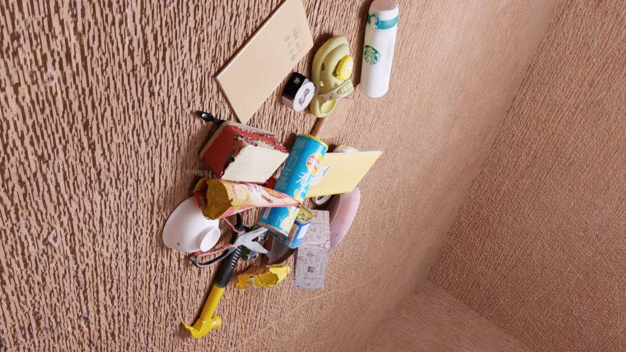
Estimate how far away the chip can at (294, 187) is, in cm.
114.5
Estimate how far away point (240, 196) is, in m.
0.98
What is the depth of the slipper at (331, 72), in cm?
109.5
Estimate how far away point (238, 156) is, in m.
0.93
